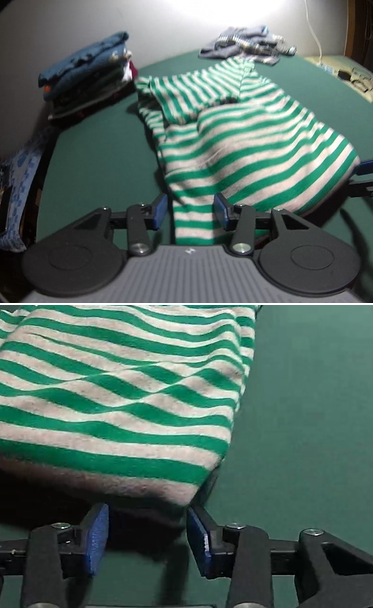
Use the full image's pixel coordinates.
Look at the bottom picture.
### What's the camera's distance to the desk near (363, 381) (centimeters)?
24.3 cm

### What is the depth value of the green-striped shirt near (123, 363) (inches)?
8.6 in

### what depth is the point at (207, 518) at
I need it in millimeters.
117 mm

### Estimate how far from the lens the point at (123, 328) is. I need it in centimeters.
23.2 cm

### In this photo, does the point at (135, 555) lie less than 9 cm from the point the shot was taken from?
No

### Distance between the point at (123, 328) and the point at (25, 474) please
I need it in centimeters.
12.5 cm

